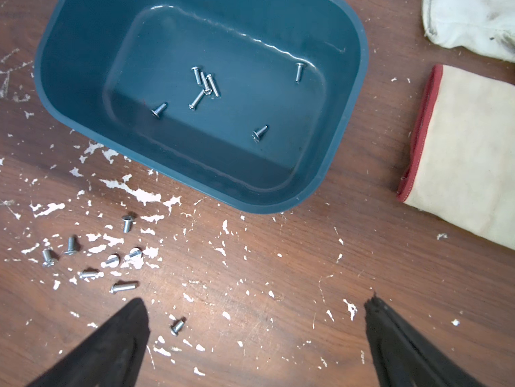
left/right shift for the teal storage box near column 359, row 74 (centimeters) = 7.4 to the right
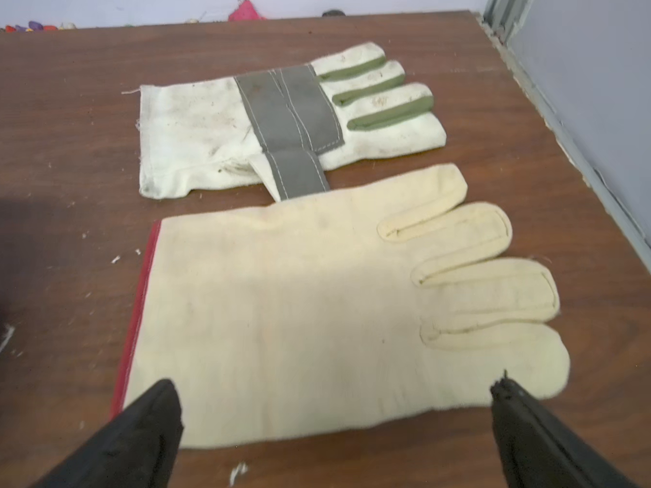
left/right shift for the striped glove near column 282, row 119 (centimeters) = 4.5 to the left
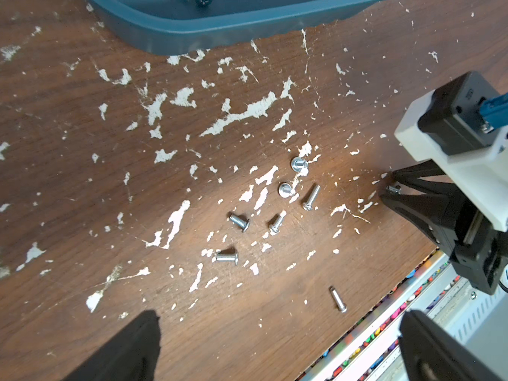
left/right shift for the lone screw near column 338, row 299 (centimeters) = 5.8 to the right
